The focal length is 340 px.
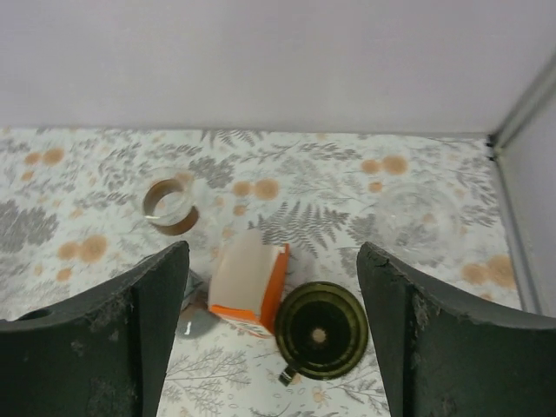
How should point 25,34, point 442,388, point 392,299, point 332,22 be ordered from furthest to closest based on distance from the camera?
point 25,34
point 332,22
point 392,299
point 442,388

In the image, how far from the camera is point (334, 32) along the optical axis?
447 mm

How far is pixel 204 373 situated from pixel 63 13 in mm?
511

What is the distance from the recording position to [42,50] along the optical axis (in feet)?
1.65

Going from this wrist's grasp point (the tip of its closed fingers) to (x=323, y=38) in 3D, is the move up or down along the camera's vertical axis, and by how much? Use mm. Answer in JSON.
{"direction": "up", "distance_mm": 248}

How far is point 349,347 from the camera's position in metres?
0.39

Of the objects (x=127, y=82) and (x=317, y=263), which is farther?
(x=127, y=82)

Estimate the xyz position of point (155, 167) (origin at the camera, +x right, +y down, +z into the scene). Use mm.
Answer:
(-212, -75, 597)

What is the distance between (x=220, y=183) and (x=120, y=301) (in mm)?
493

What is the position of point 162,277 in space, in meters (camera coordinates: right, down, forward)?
(-0.038, 0.023, 0.114)

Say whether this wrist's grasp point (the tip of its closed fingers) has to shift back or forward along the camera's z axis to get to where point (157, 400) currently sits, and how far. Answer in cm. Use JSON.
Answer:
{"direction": "back", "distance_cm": 3.9}

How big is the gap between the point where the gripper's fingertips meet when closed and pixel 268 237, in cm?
37.4

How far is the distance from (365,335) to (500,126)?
1.471 feet

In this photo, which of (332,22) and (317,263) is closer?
(332,22)

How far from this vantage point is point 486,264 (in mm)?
479

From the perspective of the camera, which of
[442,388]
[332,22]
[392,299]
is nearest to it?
[442,388]

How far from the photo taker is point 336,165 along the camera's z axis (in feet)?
1.87

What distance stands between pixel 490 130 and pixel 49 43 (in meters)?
0.71

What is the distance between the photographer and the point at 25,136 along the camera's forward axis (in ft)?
2.14

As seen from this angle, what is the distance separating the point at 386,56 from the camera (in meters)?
0.47

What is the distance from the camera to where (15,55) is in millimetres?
514

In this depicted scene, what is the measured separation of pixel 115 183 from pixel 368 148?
441mm

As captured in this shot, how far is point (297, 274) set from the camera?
1.618 feet

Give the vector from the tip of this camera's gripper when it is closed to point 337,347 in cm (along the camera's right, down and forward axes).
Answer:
(7.6, 14.8, 25.9)

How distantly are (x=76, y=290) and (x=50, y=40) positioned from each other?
1.205ft

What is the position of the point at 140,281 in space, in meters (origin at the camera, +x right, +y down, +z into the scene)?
(-0.040, 0.021, 0.099)

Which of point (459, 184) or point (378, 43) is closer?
point (378, 43)
